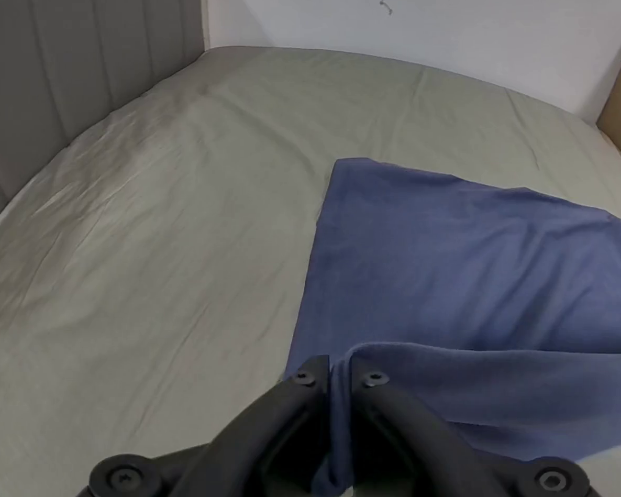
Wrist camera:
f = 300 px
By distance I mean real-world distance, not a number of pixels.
| distance between the spot at <420, 57> and the spot at <162, 276> | 95 cm |
| line length the spot at <300, 24> to the spot at <340, 49> | 15 cm |
| the spot at <340, 49> depth estimate | 80 cm |
| range to the spot at <420, 57> | 77 cm |
| the spot at <312, 83> depth value | 57 cm |
| the spot at <466, 23> z-depth | 64 cm |
| depth of the spot at <466, 331> | 22 cm |
| measured depth of the spot at <300, 24> | 76 cm |
